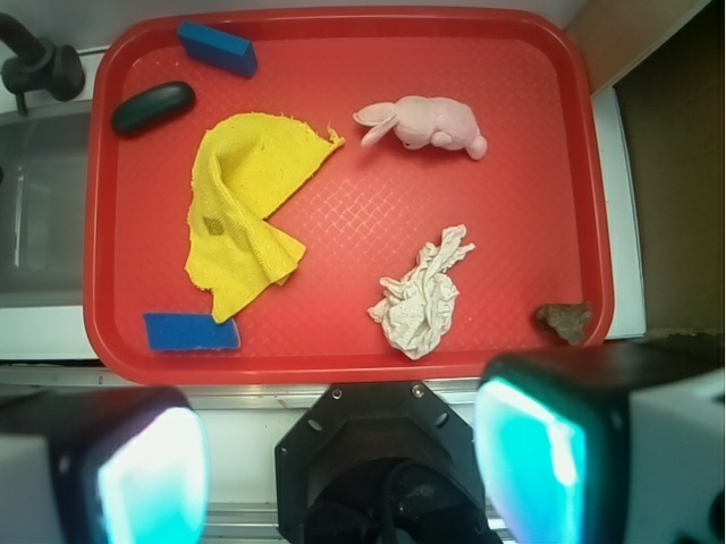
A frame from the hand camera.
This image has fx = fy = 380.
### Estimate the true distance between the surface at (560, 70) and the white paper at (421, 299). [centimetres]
23.3 cm

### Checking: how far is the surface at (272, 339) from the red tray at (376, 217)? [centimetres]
12.5 cm

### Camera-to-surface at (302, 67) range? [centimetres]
30.6 cm

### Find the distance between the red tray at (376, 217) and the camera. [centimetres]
29.4 cm

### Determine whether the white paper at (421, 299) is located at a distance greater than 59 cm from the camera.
no

